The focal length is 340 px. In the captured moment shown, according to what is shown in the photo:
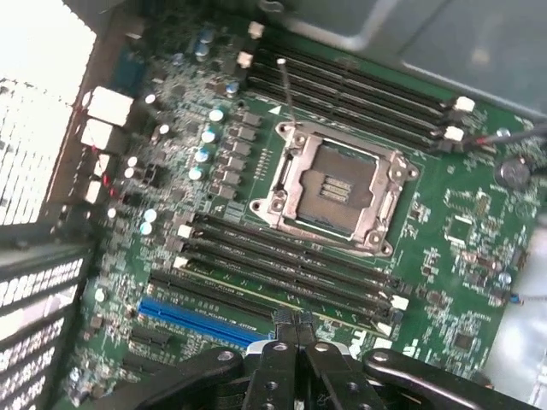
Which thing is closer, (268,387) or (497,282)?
(268,387)

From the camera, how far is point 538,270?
23.7cm

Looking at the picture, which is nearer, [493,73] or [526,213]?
[493,73]

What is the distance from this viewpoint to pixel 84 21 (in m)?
0.179

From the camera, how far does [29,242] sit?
0.185m

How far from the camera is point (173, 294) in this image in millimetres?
233

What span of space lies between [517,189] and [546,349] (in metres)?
0.118

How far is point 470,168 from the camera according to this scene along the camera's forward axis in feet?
0.767

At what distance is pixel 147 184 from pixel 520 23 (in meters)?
0.220

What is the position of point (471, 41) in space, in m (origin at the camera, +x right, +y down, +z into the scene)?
(0.108, -0.091, 0.180)

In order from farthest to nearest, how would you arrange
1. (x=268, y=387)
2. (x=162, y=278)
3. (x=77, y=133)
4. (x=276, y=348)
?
(x=162, y=278)
(x=77, y=133)
(x=276, y=348)
(x=268, y=387)

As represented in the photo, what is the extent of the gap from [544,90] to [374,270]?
0.151 meters

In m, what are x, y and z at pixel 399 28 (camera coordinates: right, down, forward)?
(0.073, -0.103, 0.191)

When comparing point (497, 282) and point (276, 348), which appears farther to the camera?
point (497, 282)

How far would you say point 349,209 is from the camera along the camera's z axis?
230mm

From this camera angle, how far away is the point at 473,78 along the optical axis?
21.4 cm

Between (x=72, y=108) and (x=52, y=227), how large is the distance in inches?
2.90

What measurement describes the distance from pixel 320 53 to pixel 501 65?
0.109 metres

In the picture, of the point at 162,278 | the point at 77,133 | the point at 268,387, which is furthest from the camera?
the point at 162,278

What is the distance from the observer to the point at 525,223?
236mm

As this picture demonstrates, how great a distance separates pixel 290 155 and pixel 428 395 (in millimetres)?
169

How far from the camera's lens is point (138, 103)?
21.0cm

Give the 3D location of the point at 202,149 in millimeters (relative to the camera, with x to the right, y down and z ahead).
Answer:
(-46, -40, 224)
